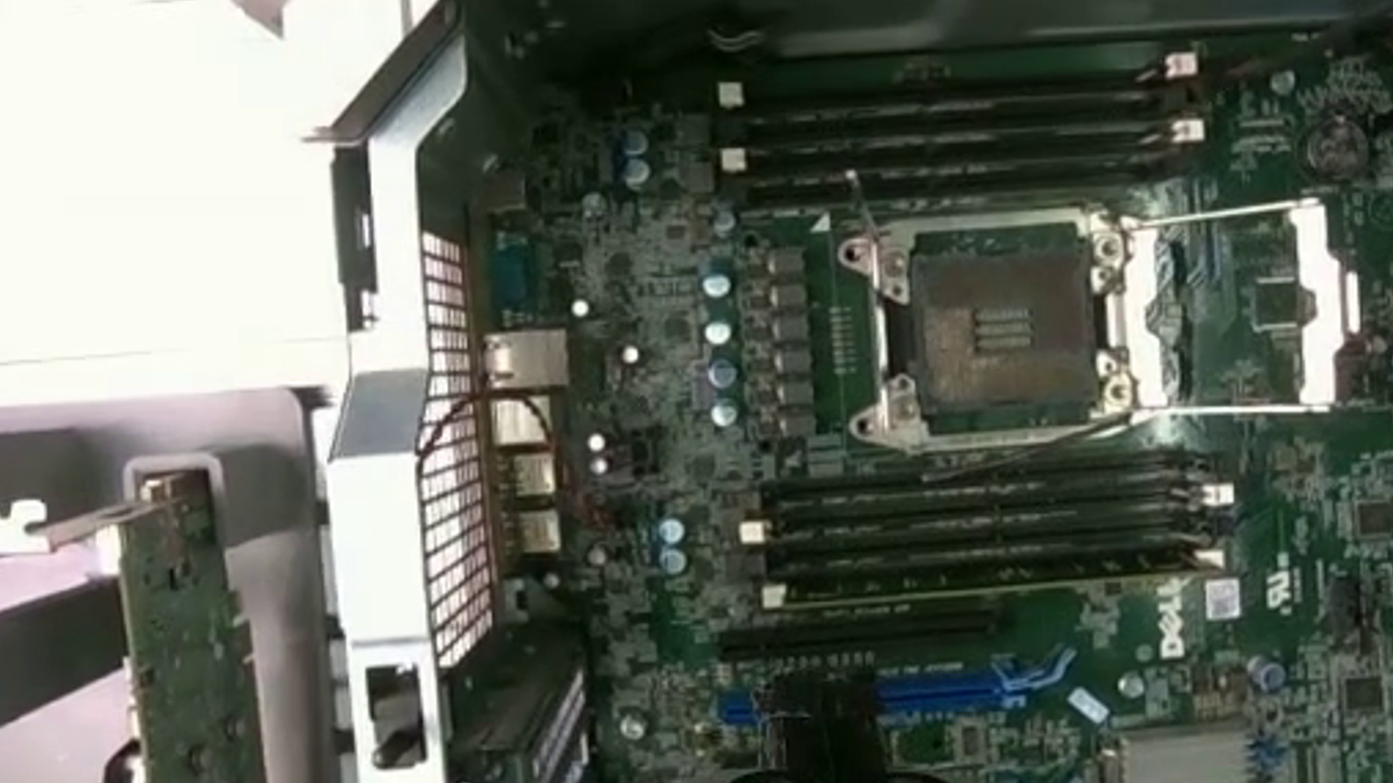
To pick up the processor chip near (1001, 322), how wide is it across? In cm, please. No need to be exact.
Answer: Approximately 6 cm.
